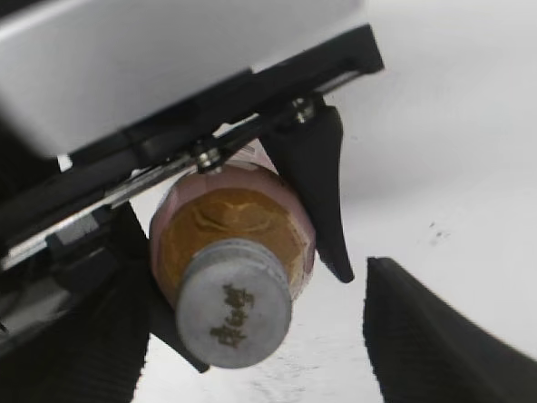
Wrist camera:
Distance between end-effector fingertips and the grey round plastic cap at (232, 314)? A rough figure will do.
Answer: 2 cm.
